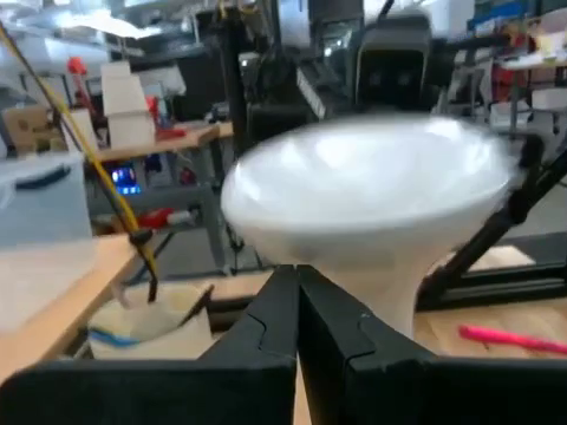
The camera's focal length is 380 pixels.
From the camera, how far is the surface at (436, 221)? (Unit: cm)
11.4 cm
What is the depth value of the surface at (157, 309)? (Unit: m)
0.452 m
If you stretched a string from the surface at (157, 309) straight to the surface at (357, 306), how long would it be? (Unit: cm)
42.1 cm
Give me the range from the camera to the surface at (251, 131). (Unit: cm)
28.0 cm
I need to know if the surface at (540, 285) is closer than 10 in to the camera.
no
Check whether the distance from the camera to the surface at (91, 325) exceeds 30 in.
no
